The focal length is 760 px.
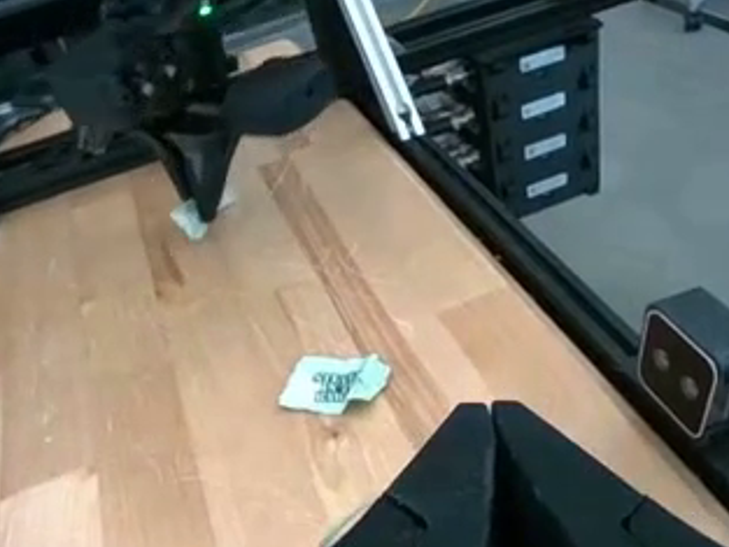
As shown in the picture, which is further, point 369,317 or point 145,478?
point 369,317

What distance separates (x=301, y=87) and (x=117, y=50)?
3.97 inches

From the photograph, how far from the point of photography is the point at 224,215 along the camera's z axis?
54.8 cm

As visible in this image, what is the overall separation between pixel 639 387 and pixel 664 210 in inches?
70.49

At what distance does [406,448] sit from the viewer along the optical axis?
0.35 m

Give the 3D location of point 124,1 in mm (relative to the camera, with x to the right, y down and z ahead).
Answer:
(-135, -154, 439)

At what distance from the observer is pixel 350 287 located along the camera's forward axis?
0.45 meters

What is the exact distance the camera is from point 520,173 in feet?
2.49

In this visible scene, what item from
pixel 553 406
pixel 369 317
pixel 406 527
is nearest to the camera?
pixel 406 527

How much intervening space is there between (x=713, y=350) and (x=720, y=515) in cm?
6.7

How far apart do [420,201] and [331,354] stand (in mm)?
152

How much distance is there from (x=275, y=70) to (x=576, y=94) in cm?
39.1

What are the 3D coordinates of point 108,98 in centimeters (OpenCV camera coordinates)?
(-13.6, -9.2, 41.0)

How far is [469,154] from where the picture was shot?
739 millimetres

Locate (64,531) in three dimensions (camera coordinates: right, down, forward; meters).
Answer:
(-0.138, 0.119, 0.346)

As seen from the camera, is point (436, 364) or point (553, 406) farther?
point (436, 364)

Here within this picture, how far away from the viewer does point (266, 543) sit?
319mm

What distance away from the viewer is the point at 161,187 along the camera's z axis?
1.967ft

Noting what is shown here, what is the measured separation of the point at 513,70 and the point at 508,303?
35.8 centimetres

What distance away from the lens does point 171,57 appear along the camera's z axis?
0.44m

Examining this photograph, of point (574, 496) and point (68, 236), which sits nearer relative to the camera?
point (574, 496)

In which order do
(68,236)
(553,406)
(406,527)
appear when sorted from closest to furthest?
1. (406,527)
2. (553,406)
3. (68,236)

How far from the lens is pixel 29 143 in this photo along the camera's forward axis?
26.01 inches
